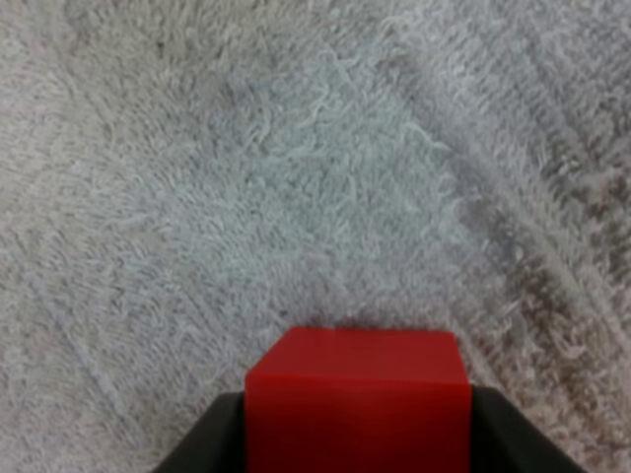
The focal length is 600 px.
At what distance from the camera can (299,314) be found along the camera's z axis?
0.143 m

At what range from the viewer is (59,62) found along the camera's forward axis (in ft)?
0.471

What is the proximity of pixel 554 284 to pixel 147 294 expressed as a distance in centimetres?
9.5

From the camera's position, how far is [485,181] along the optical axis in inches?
5.12

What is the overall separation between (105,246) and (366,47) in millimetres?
78

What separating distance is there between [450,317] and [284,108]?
0.060 meters

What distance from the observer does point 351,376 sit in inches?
3.82

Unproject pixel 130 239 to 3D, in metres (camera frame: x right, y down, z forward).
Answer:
(-0.047, -0.001, 0.147)

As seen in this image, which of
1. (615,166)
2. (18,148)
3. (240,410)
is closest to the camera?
(240,410)

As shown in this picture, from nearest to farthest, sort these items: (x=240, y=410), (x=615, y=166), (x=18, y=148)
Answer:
(x=240, y=410) < (x=615, y=166) < (x=18, y=148)

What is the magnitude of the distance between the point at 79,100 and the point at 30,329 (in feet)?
0.199

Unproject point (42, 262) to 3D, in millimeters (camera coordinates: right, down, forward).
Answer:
(-70, 4, 152)

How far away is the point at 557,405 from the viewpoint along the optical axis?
133 millimetres

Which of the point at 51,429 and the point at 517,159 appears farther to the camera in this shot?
the point at 51,429

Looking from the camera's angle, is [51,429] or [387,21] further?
[51,429]

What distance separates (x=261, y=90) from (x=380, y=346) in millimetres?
64

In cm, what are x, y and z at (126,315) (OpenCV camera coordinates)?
(-4.9, 1.8, 15.1)

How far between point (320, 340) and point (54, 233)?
74 mm

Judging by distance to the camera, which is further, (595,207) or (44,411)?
(44,411)

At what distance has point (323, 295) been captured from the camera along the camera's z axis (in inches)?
5.56

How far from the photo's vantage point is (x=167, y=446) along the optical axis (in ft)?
0.513

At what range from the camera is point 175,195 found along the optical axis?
0.144m

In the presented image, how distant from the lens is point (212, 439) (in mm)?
83
